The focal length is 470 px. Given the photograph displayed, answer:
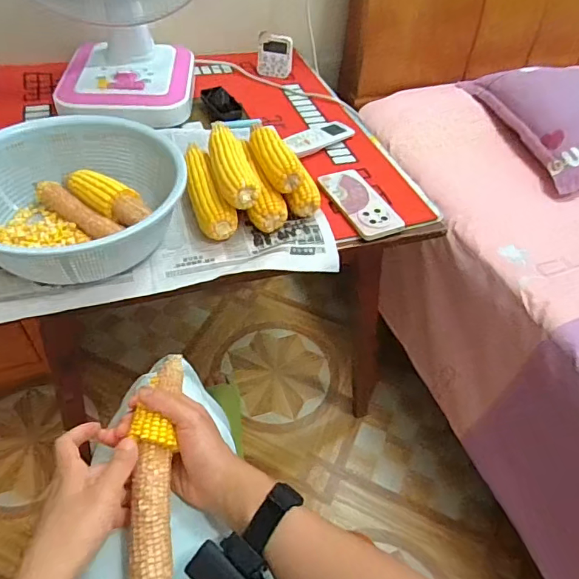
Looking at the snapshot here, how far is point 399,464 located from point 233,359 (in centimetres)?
50.6

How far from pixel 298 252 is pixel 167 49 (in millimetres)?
605

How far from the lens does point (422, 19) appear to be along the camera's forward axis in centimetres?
116.3

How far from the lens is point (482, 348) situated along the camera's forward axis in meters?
0.878

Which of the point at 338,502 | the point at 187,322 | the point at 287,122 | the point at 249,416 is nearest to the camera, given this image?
the point at 287,122

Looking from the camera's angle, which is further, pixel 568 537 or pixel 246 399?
pixel 246 399

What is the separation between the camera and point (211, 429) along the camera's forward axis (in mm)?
440

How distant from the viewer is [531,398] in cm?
79.5

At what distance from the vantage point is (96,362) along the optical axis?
3.990 ft

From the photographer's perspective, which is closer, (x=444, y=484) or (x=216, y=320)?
(x=444, y=484)

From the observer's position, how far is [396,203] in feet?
2.557

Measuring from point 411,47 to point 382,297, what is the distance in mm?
651

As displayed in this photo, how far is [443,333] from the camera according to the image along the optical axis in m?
0.977

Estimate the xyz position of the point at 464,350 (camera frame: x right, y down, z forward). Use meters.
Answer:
(0.342, 0.119, 0.926)

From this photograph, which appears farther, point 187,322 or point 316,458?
point 187,322

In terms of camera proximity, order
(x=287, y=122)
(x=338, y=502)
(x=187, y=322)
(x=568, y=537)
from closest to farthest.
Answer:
(x=568, y=537)
(x=287, y=122)
(x=338, y=502)
(x=187, y=322)

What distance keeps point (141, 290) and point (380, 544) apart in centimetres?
76.1

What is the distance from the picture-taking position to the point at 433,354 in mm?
1014

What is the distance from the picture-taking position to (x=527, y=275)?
0.794 m

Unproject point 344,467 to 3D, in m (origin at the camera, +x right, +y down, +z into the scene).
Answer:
(0.130, 0.423, 1.126)

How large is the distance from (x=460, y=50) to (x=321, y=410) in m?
1.006

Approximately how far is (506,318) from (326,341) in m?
0.608

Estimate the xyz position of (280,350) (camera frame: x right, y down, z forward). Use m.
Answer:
(-0.026, 0.166, 1.292)
